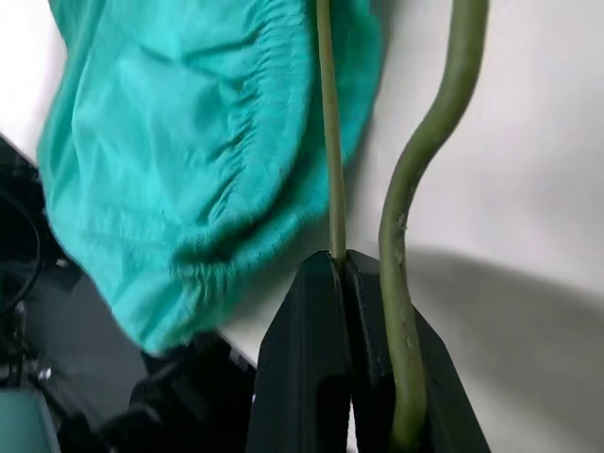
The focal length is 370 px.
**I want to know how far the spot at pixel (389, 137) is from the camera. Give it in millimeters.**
Approx. 115 mm.

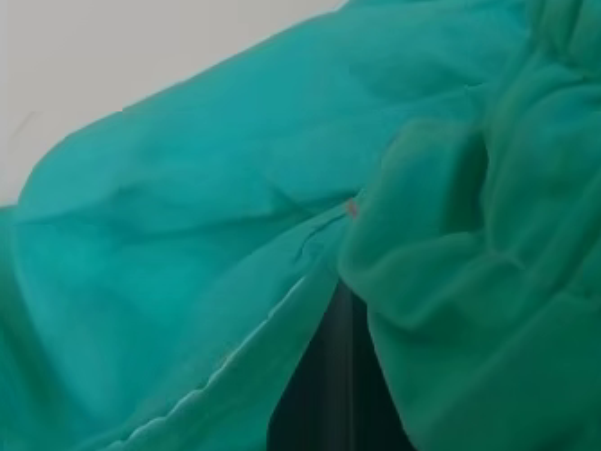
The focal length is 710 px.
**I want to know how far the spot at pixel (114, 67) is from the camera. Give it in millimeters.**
Approx. 257 mm.

